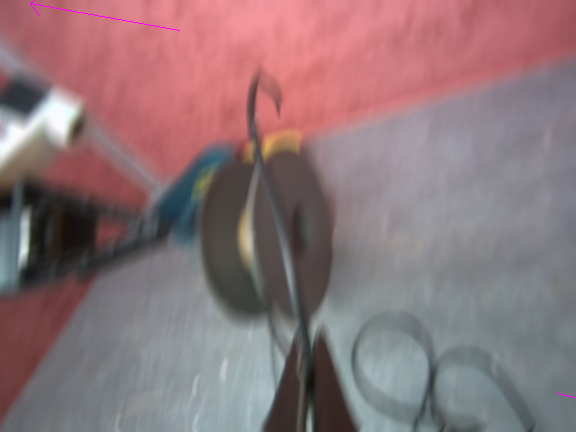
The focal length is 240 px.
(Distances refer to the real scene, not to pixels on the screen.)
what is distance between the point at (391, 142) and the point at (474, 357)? 33.9 centimeters
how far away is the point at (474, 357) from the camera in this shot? 23.1 centimeters
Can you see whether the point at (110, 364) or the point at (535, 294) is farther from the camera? The point at (110, 364)
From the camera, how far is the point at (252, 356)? 34.5 centimeters
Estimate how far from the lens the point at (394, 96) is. 50.0 centimeters
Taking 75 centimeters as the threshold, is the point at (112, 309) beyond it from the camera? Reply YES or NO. NO
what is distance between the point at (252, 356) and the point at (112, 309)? 39.1 centimeters
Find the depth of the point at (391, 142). 44.6 centimeters
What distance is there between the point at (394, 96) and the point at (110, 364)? 73.0 centimeters
